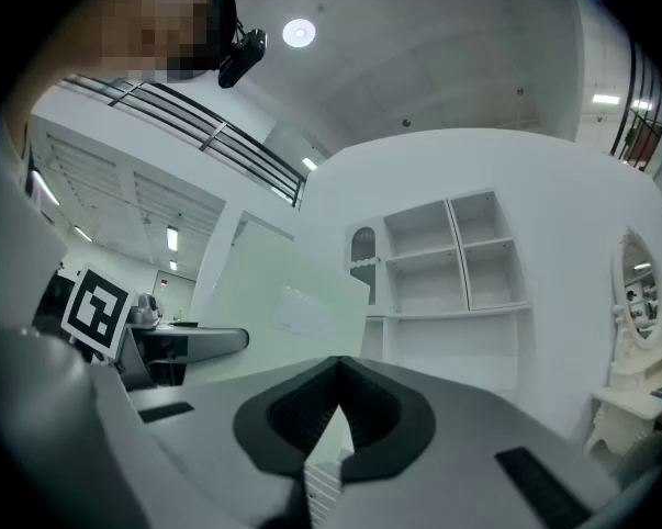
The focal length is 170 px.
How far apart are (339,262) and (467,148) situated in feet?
5.070

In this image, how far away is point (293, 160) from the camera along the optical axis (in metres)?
4.193

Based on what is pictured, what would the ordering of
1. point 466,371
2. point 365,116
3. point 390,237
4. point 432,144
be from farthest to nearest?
point 365,116, point 432,144, point 390,237, point 466,371

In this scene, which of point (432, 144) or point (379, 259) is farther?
point (432, 144)

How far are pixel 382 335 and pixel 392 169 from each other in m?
1.526

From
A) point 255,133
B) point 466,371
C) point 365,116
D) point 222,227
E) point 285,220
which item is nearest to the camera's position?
point 466,371

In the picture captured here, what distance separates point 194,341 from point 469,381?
3.731 ft

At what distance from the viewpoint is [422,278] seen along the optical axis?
0.971 meters

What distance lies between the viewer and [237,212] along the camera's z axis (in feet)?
5.652

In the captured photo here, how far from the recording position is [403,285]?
3.396 feet

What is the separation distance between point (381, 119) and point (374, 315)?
5044 millimetres

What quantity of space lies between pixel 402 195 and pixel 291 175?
239.3cm

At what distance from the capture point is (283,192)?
2483 mm

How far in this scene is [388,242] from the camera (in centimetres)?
102.1

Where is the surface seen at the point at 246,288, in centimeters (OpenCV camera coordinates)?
(-9.9, 2.7, 18.2)

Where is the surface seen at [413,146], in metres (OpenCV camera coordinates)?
(0.841, -1.238, 1.413)

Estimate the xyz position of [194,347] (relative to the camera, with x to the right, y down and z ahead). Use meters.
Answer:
(-0.126, 0.075, 0.119)

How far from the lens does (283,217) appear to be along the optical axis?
7.067 feet

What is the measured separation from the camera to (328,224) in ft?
5.940

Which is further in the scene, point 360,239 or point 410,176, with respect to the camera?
point 410,176

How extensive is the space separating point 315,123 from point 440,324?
4670mm

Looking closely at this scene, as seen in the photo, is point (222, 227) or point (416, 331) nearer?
point (416, 331)

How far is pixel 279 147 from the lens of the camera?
380.3 cm
